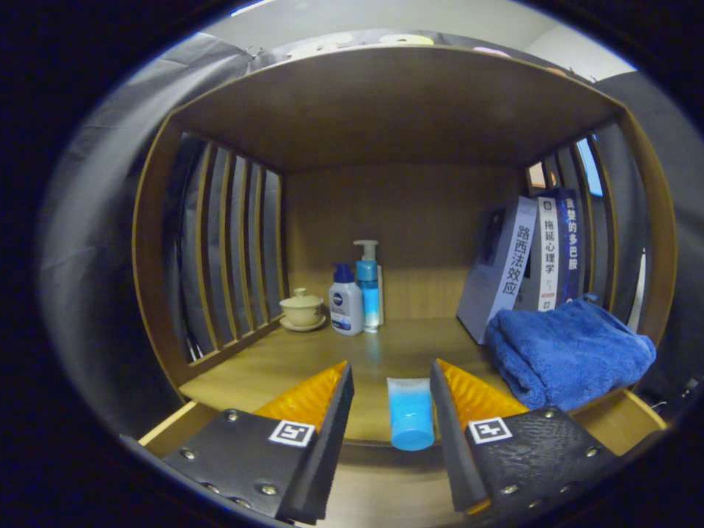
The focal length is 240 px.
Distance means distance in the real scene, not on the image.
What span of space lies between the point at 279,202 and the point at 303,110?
0.266 metres

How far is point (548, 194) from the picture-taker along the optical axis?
0.863ft

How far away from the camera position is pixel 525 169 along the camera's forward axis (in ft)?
1.231

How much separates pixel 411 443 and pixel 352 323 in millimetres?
273

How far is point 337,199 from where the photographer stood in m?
0.484

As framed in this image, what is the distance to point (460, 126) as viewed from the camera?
0.268 metres

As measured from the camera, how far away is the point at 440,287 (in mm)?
453

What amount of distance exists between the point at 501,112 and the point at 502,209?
18.7 centimetres

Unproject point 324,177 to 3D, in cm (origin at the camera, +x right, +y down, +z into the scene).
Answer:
(-6.6, -21.4, 48.7)

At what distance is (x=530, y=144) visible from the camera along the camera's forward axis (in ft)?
0.879

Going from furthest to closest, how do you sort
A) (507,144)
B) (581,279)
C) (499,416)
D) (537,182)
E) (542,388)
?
1. (537,182)
2. (507,144)
3. (581,279)
4. (542,388)
5. (499,416)

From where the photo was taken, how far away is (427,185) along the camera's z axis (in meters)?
0.444

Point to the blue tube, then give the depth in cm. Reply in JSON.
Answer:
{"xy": [411, 412], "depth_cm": 14.9}

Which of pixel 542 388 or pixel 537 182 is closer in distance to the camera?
pixel 542 388

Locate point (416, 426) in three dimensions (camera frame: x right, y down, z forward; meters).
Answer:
(0.038, 0.130, 0.126)

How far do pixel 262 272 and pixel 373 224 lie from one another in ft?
0.786

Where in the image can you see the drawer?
(624, 417)

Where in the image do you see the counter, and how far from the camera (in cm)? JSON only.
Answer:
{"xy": [301, 358], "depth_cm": 31.3}

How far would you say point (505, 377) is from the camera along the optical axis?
184 mm

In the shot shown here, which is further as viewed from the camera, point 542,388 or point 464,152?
point 464,152
